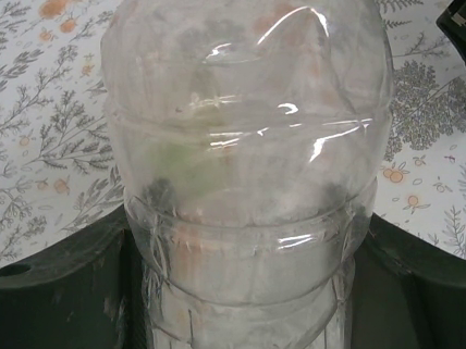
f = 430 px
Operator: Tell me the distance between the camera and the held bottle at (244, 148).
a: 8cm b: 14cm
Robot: a
